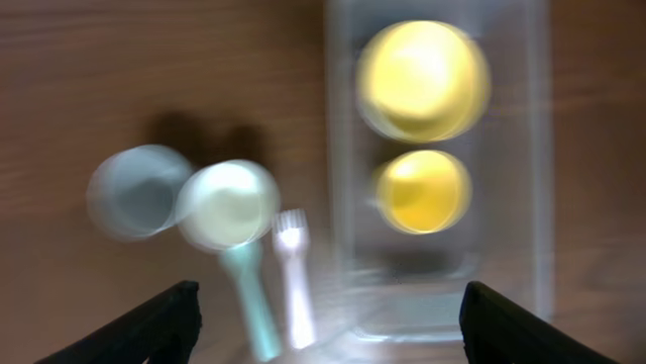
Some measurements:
Sliding the yellow cup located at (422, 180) straight sideways out of the frame, which way is the longer trip, right or left? Format: JSON
Answer:
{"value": "left"}
To turn away from the yellow cup, should the wrist camera pan left or right? Format: JSON
Answer:
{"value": "left"}
If this photo were printed as a transparency, would the yellow bowl located at (422, 75) appear on the right or left when viewed face-down? Format: JSON
Answer:
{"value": "left"}
